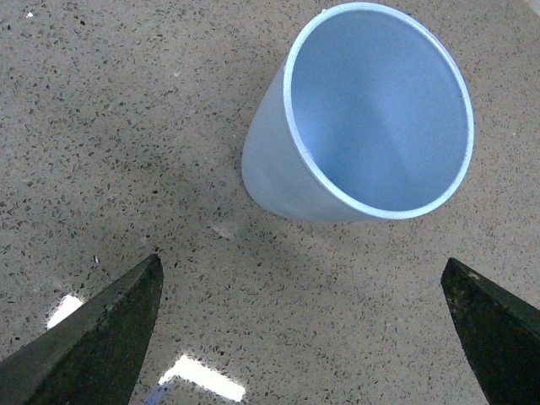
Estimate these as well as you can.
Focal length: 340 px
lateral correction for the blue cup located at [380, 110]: right
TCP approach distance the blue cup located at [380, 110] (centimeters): 8.9
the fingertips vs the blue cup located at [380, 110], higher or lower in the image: lower
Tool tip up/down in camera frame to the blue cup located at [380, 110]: up
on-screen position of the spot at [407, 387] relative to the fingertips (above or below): below
